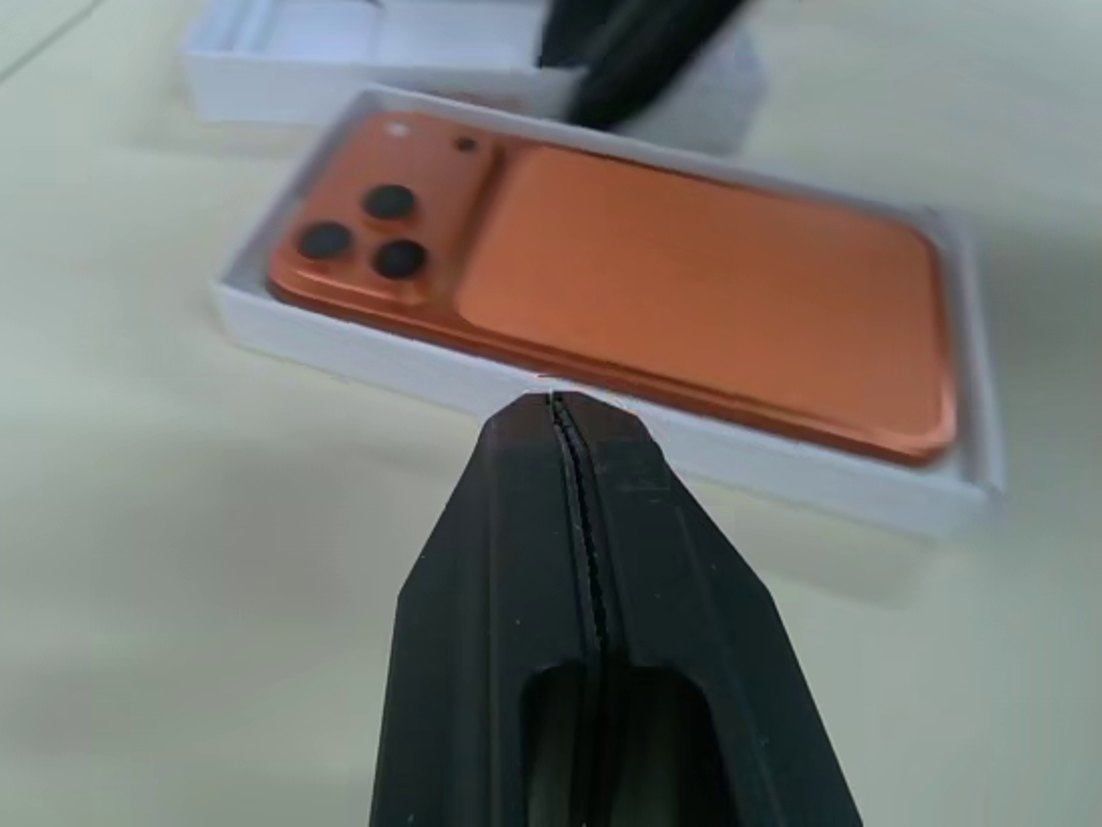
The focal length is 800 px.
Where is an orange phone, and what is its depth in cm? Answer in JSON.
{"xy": [394, 219], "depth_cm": 19.6}
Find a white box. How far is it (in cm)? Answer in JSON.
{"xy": [823, 476], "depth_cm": 17.0}
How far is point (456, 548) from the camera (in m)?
0.070
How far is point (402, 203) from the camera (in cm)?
20.0
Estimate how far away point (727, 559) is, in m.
0.067
